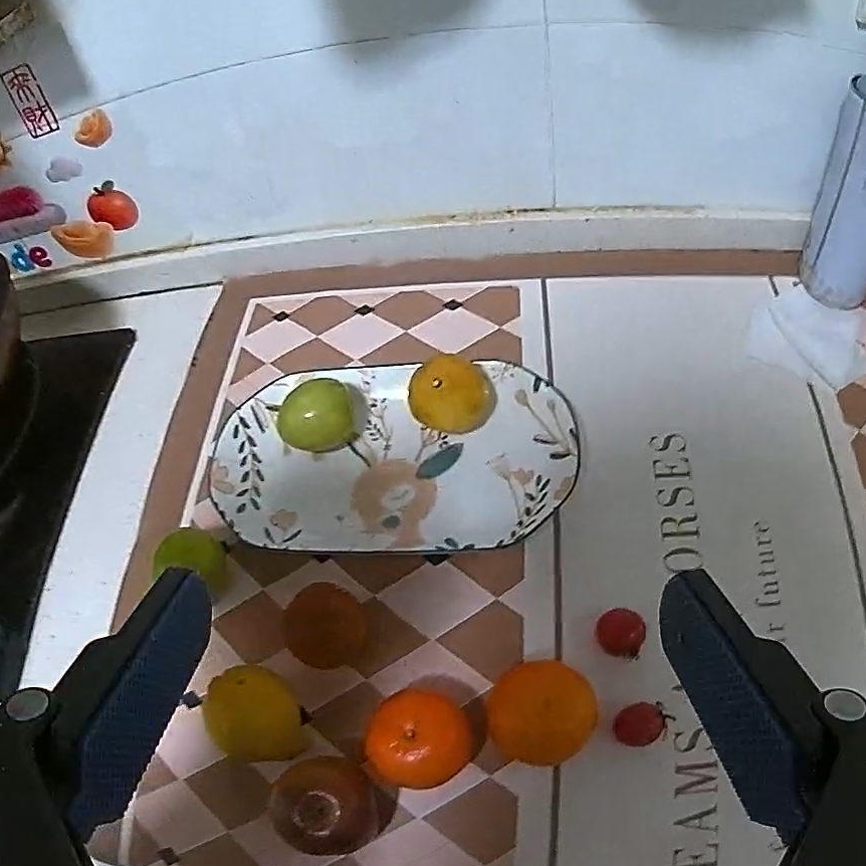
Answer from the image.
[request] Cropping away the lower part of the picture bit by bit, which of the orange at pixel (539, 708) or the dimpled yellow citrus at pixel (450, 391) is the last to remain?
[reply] The dimpled yellow citrus.
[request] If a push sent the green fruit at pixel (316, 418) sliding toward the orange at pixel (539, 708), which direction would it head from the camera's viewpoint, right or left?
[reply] Right.
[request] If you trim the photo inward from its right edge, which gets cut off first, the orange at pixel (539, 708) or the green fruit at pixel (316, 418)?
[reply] The orange.
